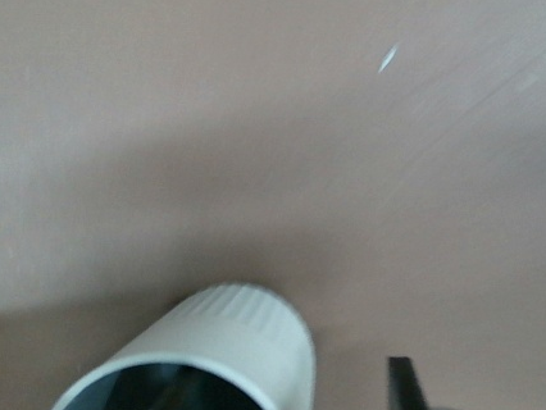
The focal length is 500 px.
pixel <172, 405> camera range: 13.2 centimetres.
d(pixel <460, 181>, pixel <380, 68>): 6.3 centimetres.
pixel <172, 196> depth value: 23.5 centimetres.
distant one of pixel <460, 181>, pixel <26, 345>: Pixel <26, 345>.
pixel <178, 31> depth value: 22.7 centimetres.
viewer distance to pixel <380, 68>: 21.8 centimetres.
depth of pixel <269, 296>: 23.0 centimetres.
